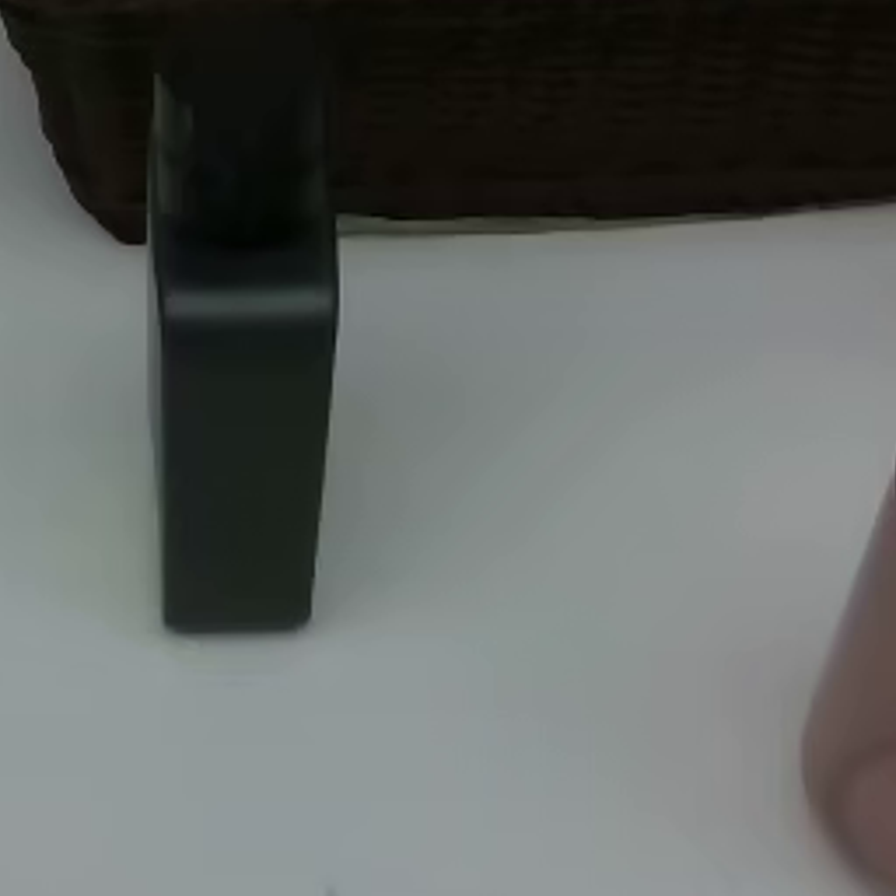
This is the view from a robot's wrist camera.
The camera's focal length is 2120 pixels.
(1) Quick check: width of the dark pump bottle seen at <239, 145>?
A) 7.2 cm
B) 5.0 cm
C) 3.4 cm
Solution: C
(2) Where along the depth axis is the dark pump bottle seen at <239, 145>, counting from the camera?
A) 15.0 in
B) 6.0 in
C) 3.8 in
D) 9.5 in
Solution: A
